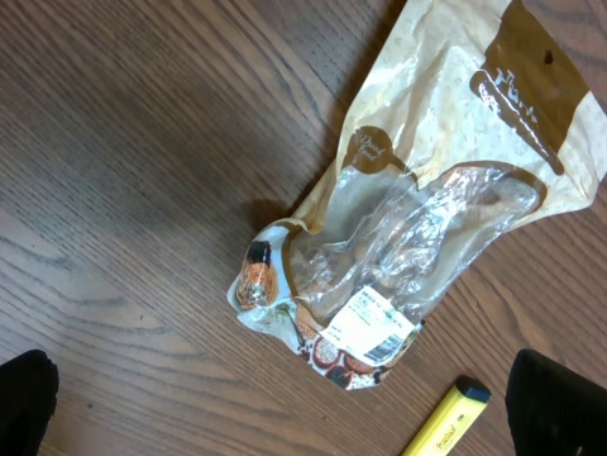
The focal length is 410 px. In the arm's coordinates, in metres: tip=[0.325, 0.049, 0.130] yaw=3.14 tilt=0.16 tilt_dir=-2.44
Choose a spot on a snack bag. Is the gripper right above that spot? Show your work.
Snack bag: pixel (481, 141)
Where the gripper would land: (240, 203)
Offset right in the image: about 0.112 m
Offset up in the image: about 0.038 m
Image right, in the arm's axes = (cos(yaw), sin(yaw)) = (cos(3.14), sin(3.14)) = (-1.000, 0.002)
Image up, in the arm's axes = (-sin(yaw), cos(yaw)) = (-0.002, -1.000)
Move = offset right * image right + offset up * image up = 0.112 * (-1.000, 0.002) + 0.038 * (-0.002, -1.000) = (-0.112, -0.038) m
Target = tip + move = (0.325, 0.049) + (-0.112, -0.038) = (0.213, 0.011) m
Length of the move = sqrt((-0.112)^2 + (-0.038)^2) = 0.118 m
Lined up (within 0.02 m)? 0.118 >= 0.02, so no
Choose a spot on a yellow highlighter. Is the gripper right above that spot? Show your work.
Yellow highlighter: pixel (464, 403)
Where the gripper would land: (240, 203)
Offset right in the image: about 0.150 m
Offset up in the image: about -0.143 m
Image right, in the arm's axes = (cos(yaw), sin(yaw)) = (cos(3.14), sin(3.14)) = (-1.000, 0.002)
Image up, in the arm's axes = (-sin(yaw), cos(yaw)) = (-0.002, -1.000)
Move = offset right * image right + offset up * image up = 0.150 * (-1.000, 0.002) + (-0.143) * (-0.002, -1.000) = (-0.150, 0.143) m
Target = tip + move = (0.325, 0.049) + (-0.150, 0.143) = (0.175, 0.192) m
Length of the move = sqrt((-0.150)^2 + 0.143^2) = 0.207 m
Lined up (within 0.02 m)? 0.207 >= 0.02, so no
